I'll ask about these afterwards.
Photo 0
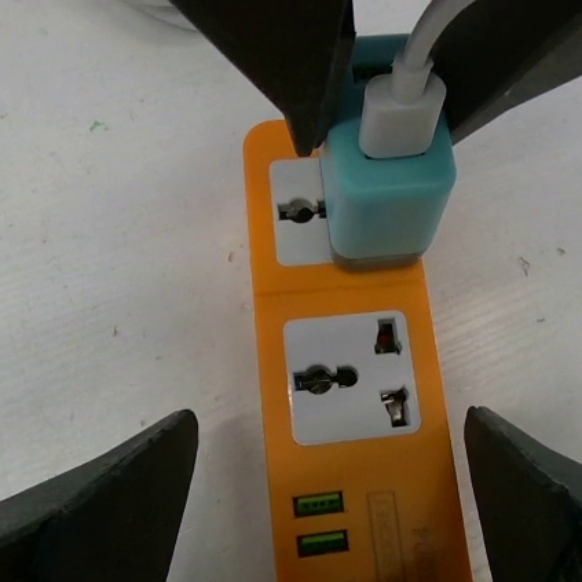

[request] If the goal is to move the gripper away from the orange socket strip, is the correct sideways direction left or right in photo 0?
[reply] left
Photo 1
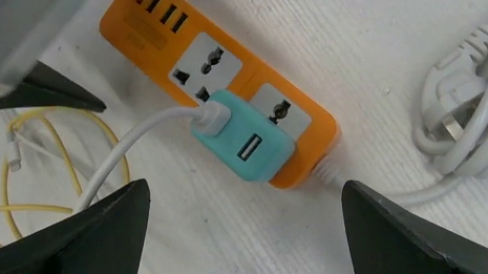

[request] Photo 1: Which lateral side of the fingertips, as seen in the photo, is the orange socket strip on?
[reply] left
